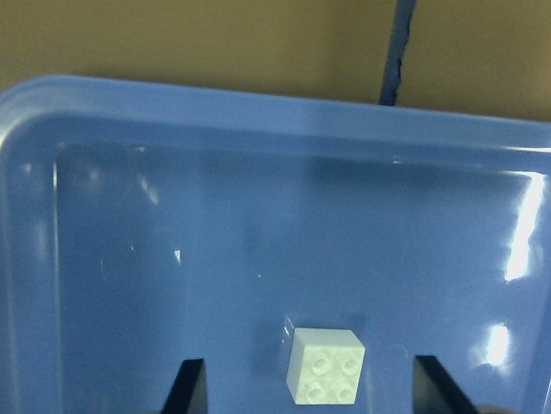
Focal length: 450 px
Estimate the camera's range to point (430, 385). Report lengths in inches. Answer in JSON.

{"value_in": 5.1}

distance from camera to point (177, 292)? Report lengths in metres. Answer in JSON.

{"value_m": 0.212}

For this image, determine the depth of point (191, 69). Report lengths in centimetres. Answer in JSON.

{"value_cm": 19.4}

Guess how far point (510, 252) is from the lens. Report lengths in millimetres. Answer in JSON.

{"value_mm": 250}

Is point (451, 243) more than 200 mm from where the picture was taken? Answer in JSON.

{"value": true}

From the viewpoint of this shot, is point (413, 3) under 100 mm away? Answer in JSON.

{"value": false}

